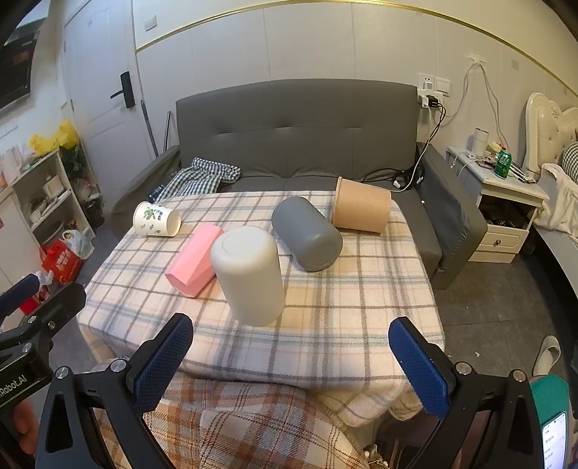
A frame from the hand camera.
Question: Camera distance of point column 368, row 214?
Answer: 346 millimeters.

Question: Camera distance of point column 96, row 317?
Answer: 270 millimeters.

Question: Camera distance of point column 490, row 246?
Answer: 844 millimeters.

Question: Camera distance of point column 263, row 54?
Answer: 866 millimeters.

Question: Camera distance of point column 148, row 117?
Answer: 1124 millimeters.

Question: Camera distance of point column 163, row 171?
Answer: 1056 millimeters.

